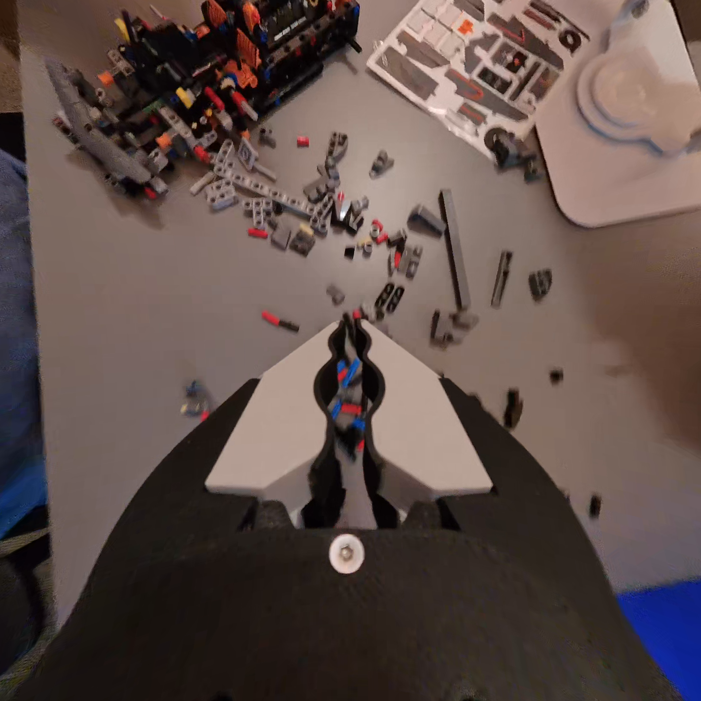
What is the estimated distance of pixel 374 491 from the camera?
8.74 inches

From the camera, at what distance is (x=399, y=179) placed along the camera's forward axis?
0.253 meters

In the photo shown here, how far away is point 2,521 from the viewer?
0.276m

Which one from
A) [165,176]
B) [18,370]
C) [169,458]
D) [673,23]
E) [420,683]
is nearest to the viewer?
[420,683]

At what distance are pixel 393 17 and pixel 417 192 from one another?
16.9cm

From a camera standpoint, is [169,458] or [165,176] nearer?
[169,458]

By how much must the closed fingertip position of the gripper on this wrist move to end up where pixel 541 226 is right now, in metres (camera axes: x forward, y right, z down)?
(0.105, 0.167, -0.094)

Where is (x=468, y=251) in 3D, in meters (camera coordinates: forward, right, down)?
(0.251, 0.101, -0.084)

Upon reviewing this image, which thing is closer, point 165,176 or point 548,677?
point 548,677

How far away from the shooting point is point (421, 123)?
26.0 centimetres

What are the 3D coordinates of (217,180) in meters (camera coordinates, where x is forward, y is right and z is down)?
(0.243, -0.110, -0.140)

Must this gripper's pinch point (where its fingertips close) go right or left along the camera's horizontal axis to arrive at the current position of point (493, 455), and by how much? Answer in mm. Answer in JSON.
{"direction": "right", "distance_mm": 34}

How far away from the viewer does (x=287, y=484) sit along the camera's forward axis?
65 millimetres

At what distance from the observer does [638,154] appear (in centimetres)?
26.6

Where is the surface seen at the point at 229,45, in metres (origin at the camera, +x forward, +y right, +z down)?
(0.225, -0.092, -0.233)

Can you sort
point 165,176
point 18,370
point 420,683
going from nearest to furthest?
point 420,683, point 18,370, point 165,176

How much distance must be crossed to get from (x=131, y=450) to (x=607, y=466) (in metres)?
0.371

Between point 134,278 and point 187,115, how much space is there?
129 mm

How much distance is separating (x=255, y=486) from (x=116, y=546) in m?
0.025

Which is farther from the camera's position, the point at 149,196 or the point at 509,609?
the point at 149,196

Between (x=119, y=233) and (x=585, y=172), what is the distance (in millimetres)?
398

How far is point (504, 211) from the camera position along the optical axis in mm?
256

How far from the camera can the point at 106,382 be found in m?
0.221

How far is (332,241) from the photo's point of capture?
0.244 metres

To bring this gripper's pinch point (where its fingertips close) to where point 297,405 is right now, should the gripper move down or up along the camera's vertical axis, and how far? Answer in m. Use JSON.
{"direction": "down", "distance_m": 0.030}

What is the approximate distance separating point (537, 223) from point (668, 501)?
9.92 inches

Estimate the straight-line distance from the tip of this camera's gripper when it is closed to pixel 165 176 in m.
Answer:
0.216
